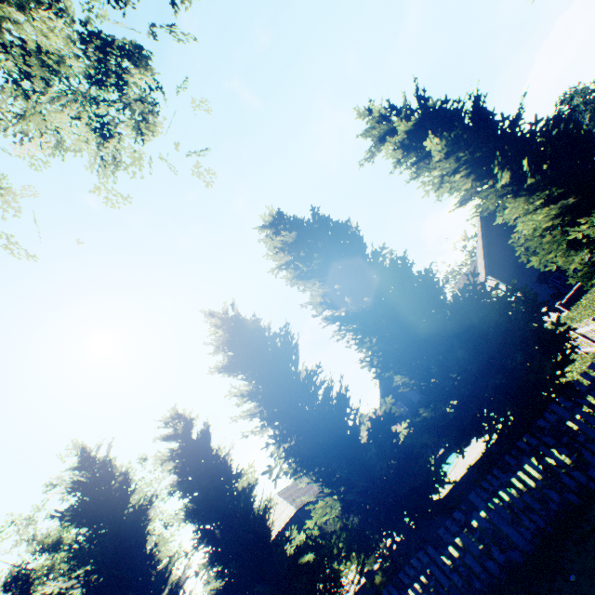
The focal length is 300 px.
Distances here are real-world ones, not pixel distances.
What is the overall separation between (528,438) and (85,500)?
57.8ft

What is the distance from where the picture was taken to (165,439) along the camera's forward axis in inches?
514

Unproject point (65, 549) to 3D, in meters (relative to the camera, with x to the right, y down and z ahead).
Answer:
(-9.23, 10.05, 11.84)

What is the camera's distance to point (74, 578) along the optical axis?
11.9 meters

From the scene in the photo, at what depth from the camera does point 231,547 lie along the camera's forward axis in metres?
9.70

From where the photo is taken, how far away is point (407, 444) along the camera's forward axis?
976 centimetres

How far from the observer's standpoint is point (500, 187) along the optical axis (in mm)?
10039

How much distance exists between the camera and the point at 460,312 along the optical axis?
289 inches

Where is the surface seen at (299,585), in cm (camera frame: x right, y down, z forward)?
(7, 880, 910)

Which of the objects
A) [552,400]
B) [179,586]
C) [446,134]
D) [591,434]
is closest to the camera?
[591,434]

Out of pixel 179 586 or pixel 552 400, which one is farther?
pixel 179 586

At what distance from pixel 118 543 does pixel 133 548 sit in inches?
39.8

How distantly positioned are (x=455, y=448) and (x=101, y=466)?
1667cm

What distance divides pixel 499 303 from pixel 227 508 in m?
11.5

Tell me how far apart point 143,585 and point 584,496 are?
1563 centimetres

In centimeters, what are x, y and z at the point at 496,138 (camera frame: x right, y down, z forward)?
(646, -516, 963)

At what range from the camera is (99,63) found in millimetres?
5883

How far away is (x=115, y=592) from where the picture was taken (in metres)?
11.9

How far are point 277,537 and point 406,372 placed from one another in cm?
767

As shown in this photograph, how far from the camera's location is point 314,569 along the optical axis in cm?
980

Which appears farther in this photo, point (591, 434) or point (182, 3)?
point (182, 3)

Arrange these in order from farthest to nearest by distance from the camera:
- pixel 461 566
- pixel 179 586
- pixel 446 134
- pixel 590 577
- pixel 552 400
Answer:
pixel 179 586 > pixel 446 134 > pixel 552 400 > pixel 461 566 > pixel 590 577
